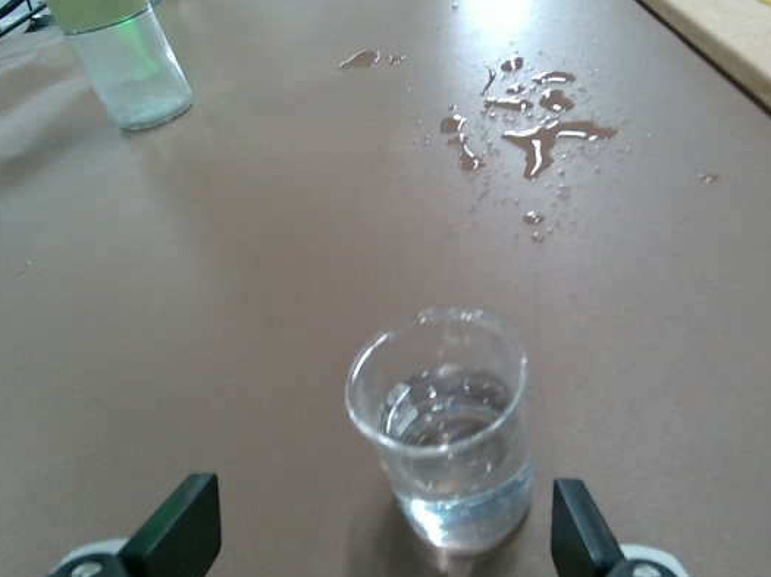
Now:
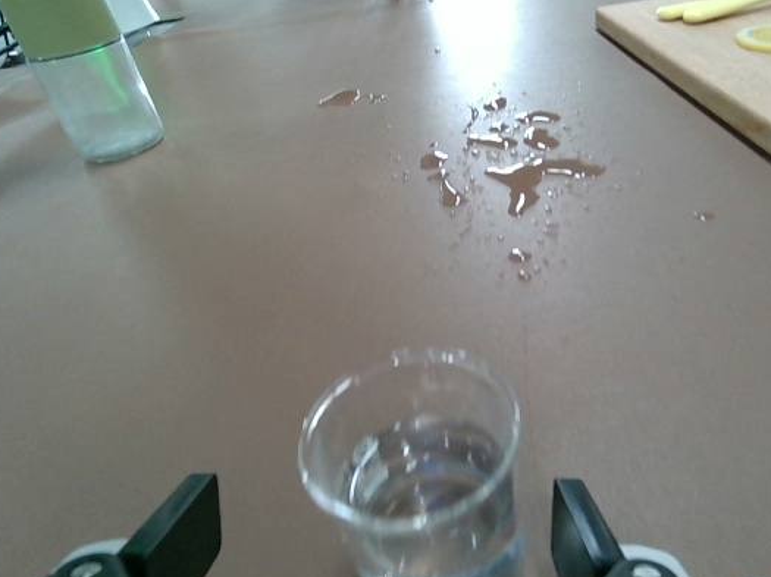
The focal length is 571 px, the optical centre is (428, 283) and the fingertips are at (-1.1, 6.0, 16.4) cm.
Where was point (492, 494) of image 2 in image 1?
[503, 424]
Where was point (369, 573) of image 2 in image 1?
[403, 492]
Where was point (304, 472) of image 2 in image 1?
[350, 409]
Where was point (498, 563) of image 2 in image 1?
[509, 486]
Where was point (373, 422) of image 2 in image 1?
[405, 370]
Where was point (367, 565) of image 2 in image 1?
[402, 486]
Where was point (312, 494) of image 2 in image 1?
[358, 426]
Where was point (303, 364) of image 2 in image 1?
[341, 322]
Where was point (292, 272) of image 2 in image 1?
[324, 236]
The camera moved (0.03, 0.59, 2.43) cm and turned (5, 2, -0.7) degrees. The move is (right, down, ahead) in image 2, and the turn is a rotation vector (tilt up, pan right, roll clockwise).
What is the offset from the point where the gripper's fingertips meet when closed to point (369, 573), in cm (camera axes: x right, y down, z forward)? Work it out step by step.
In image 1: (403, 492)
Lens distortion: small
Without the rotation = (403, 492) rotated by (-5, -2, 0.7) degrees = (379, 551)
Parallax in y = 551 - 573 = -22 px
Pixels from centre = 551 - 283 = 268 px
Depth = (focal length * move down - pixels from centre * move ahead) / parallax = (571 * 0.59 - 268 * 2.43) / (-22) = (336.89 - 651.24) / (-22) = -314.35 / (-22) = 14.3 cm
Right of the camera = (x - centre x) * depth / focal length = (369 - 428) * 14.3 / 571 = -1.5 cm
Down from the camera = (y - centre y) * depth / focal length = (573 - 283) * 14.3 / 571 = 7.3 cm
Offset = (right, down, depth) - fingertips = (-1.5, 7.3, 14.3) - (-1.1, 6.0, 16.4) = (-0.4, 1.3, -2.1) cm
Between the fingers? maybe
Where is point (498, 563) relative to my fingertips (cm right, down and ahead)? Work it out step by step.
In image 1: (509, 486)
Lens distortion: small
Without the rotation = (509, 486) rotated by (-5, -2, 0.7) degrees = (488, 544)
Parallax in y = 544 - 563 = -19 px
Pixels from centre = 544 - 283 = 261 px
Depth = (focal length * move down - pixels from centre * move ahead) / parallax = (571 * 0.59 - 261 * 2.43) / (-19) = (336.89 - 634.23) / (-19) = -297.34 / (-19) = 15.6 cm
Right of the camera = (x - centre x) * depth / focal length = (498 - 428) * 15.6 / 571 = 1.9 cm
Down from the camera = (y - centre y) * depth / focal length = (563 - 283) * 15.6 / 571 = 7.6 cm
Offset = (right, down, depth) - fingertips = (1.9, 7.6, 15.6) - (-1.1, 6.0, 16.4) = (3.0, 1.6, -0.8) cm
Between the fingers? maybe
